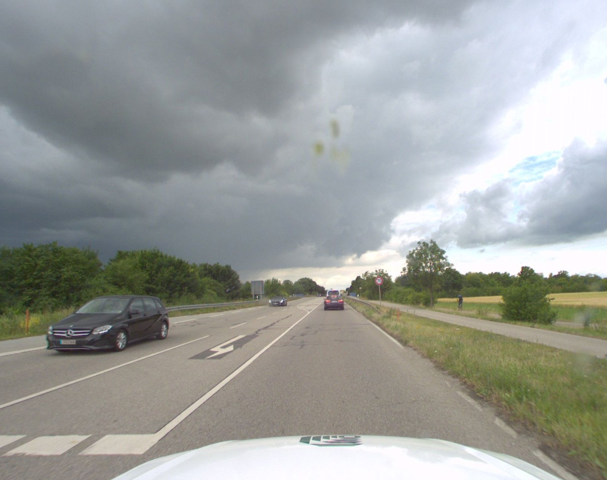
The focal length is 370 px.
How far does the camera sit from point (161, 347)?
427 inches

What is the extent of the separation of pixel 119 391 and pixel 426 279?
3343 centimetres

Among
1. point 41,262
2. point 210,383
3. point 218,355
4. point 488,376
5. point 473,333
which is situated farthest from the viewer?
point 41,262

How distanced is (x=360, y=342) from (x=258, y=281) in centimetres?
4767

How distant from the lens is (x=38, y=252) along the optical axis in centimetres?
2846

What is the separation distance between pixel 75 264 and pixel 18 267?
413cm

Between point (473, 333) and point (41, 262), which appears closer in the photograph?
point (473, 333)

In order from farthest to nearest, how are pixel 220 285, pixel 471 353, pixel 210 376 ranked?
pixel 220 285
pixel 471 353
pixel 210 376

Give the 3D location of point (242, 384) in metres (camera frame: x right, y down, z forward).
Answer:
(-1.02, 2.41, 6.13)

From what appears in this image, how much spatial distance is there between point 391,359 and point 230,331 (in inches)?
347

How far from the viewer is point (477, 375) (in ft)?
17.9

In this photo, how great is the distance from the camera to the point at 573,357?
7.41 meters

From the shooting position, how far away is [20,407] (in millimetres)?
5114

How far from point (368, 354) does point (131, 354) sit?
612cm

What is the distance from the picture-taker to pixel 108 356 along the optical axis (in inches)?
374

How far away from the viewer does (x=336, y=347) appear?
10278mm

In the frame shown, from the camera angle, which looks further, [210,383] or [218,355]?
[218,355]

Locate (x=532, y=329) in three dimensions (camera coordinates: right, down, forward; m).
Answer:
(8.92, 3.42, 13.69)

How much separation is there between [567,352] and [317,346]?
20.6ft

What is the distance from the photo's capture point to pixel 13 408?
17.0 ft

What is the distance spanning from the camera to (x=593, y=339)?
413 inches

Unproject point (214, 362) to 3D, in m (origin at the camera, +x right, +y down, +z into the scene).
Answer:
(-2.00, 2.75, 8.33)

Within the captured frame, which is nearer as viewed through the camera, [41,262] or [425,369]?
[425,369]
